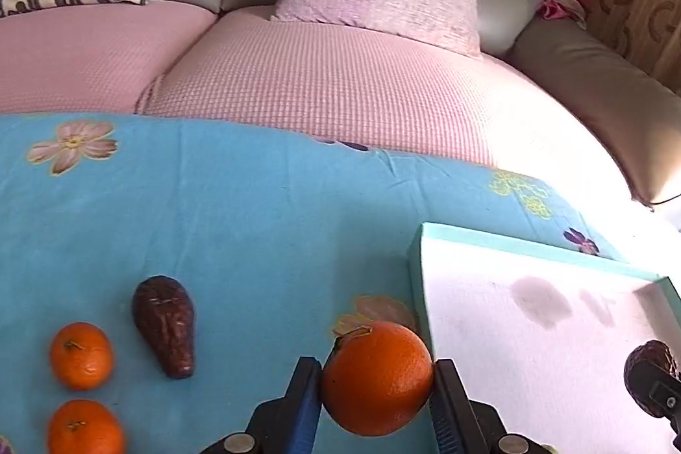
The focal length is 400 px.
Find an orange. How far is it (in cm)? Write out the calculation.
Pixel: (376, 378)
Edges: (329, 357), (425, 401)
Apparent size = √((425 − 329)² + (401 − 357)²) = 106 px
Physical size ≈ 3.0 cm
Depth = focal length × physical size / apparent size = 400 × 3.0 / 106 = 11.3 cm
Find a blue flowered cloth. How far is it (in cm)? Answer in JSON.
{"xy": [171, 188], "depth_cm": 26.6}
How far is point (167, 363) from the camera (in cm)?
17.7
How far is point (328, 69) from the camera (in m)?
0.473
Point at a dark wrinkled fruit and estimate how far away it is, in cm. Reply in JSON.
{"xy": [163, 311], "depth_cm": 18.2}
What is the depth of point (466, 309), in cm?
26.9
